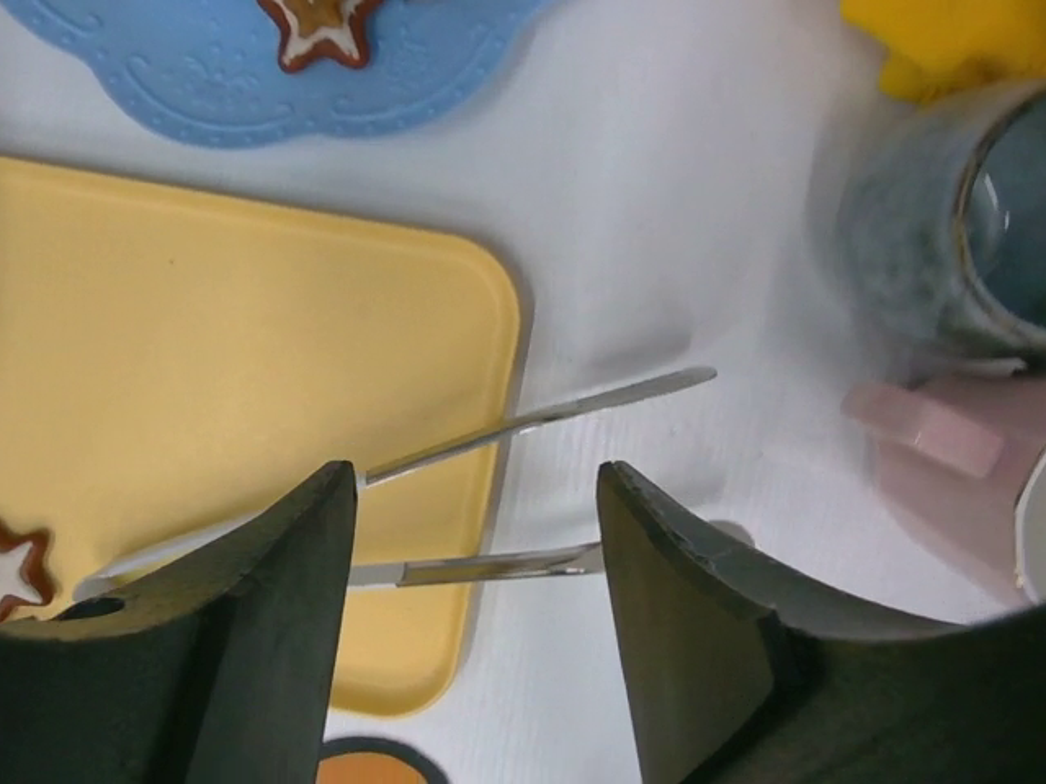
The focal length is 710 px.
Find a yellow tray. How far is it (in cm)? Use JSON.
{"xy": [210, 342], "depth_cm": 31.2}
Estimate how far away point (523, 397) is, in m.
0.312
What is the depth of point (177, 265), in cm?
30.8
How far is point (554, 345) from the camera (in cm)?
30.8
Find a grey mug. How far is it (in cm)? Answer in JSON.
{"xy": [1009, 211], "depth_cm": 28.2}
